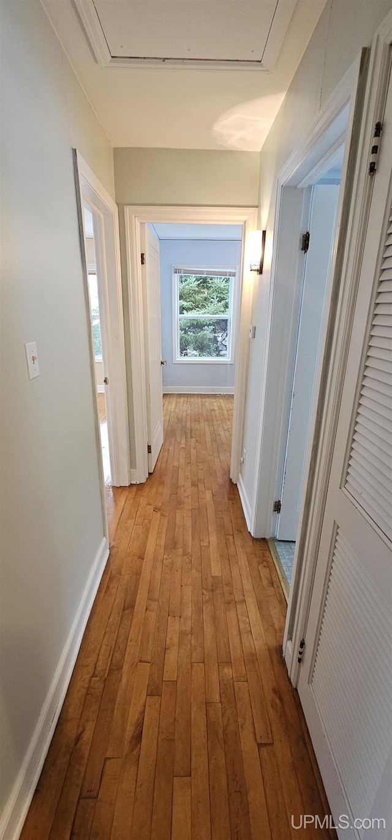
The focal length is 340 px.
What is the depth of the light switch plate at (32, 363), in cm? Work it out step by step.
Edge pixels: (30, 342), (34, 378)
Actual span ≈ 11.4 cm
Apparent span = √((34 − 30)² + (378 − 342)²) = 36 px
Depth = focal length × actual span / apparent span = 340 × 11.4 / 36 = 107.7 cm
